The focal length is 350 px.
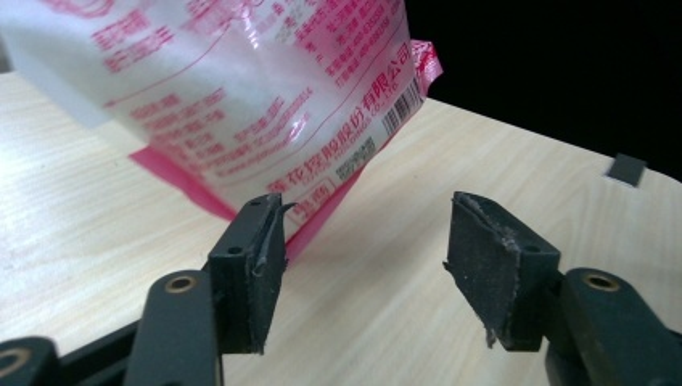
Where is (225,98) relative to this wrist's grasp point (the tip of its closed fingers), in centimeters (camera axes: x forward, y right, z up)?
(0.9, -5.0, 4.1)

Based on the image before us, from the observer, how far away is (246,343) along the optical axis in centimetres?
7.4

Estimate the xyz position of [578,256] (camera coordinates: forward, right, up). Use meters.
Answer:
(0.202, 0.138, -0.037)

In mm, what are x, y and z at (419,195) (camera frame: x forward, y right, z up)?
(241, 53, -1)

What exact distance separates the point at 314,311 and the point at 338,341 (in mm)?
19

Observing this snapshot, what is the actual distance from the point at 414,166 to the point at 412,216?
0.06 m

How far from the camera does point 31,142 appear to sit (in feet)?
0.87

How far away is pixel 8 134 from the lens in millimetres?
270

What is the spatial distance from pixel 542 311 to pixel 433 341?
0.09 metres

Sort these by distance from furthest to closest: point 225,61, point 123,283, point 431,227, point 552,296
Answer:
1. point 431,227
2. point 123,283
3. point 225,61
4. point 552,296

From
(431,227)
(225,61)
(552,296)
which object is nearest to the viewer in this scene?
(552,296)

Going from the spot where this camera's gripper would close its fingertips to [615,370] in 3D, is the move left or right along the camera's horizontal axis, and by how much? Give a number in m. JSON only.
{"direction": "right", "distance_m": 0.027}

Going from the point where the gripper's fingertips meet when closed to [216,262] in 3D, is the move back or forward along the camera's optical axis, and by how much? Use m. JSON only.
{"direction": "back", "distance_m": 0.044}

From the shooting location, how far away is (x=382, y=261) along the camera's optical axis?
189 millimetres

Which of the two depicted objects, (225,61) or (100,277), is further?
(100,277)

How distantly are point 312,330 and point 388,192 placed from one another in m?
0.12

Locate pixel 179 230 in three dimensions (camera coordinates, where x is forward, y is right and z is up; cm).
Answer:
(19.8, -9.2, -2.1)

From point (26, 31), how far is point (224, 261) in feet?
0.34

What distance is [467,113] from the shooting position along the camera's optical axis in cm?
36.8

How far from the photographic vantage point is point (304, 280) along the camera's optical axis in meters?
0.17

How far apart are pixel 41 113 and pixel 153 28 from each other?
0.28 metres

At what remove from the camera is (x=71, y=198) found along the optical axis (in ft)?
0.70

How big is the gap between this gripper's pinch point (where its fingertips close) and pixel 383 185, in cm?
13.6

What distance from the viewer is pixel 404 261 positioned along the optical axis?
190 mm

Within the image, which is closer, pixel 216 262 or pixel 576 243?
pixel 216 262

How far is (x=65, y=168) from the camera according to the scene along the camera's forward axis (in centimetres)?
23.9

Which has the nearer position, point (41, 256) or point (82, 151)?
point (41, 256)
